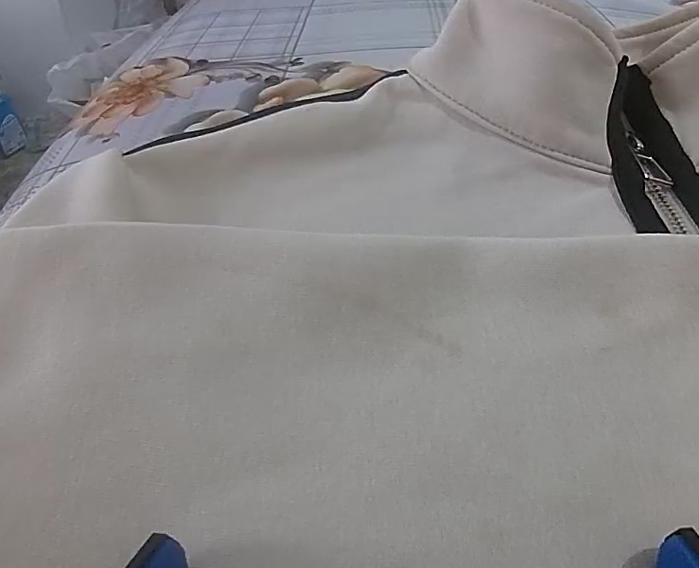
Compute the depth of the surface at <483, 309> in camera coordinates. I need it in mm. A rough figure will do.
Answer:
approx. 148 millimeters
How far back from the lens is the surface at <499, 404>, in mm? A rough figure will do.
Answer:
approx. 129 millimeters
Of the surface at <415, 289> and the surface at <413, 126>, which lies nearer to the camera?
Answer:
the surface at <415, 289>
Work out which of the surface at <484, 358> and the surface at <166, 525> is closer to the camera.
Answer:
the surface at <166, 525>
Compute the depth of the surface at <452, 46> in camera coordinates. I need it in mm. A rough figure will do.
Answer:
approx. 219 millimeters
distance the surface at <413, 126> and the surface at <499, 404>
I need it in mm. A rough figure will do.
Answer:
approx. 126 millimeters
